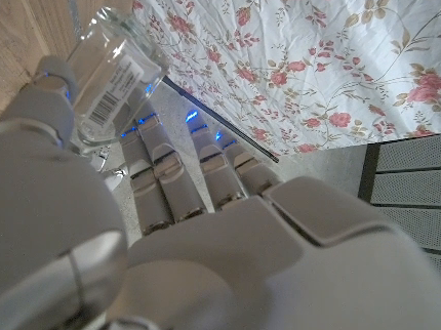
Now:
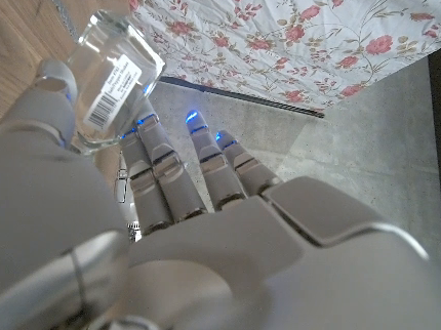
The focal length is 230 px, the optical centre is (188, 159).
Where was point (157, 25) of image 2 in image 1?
[158, 10]
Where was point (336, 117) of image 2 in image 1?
[288, 166]
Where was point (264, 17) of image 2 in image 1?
[257, 52]
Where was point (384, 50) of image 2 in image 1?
[341, 125]
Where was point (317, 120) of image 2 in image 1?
[271, 162]
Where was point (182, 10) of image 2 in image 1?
[186, 8]
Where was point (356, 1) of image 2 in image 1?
[334, 74]
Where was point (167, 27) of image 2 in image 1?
[167, 17]
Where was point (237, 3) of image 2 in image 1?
[239, 27]
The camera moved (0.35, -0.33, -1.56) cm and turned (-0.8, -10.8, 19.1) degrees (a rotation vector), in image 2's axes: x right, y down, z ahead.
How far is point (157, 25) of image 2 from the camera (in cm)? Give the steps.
Match in image 1: (158, 10)
Lens distortion: small, but non-square pixels can throw off triangulation
Estimated depth ≈ 66.8 cm
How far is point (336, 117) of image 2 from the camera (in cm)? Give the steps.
Match in image 1: (288, 166)
Lens distortion: small
With the camera's turn undone = (288, 166) rotated by (0.8, 10.8, -19.1) degrees = (340, 119)
Shift in x = 340 - 336 = 4 px, too small to triangulate
Estimated depth ≈ 113.3 cm
